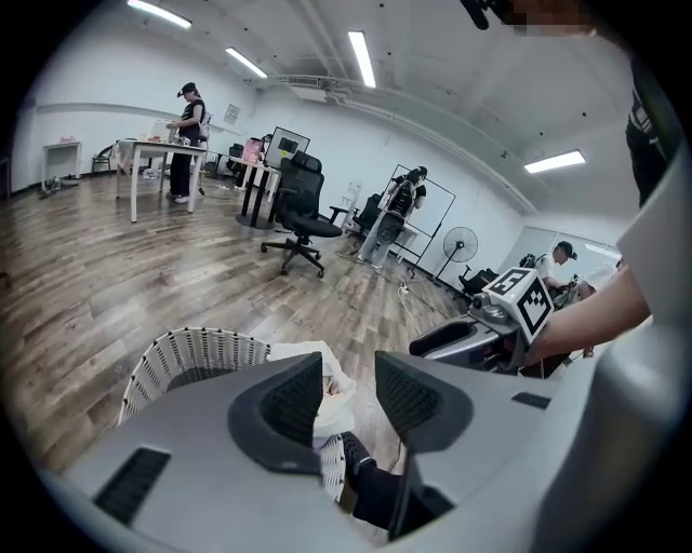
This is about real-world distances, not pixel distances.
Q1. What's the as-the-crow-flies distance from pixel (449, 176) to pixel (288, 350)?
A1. ~434 centimeters

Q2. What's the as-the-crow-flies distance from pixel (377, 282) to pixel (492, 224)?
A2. ~351 centimeters

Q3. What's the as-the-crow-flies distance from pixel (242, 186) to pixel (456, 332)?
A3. ~465 centimeters

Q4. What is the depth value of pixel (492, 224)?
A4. ~301 centimeters

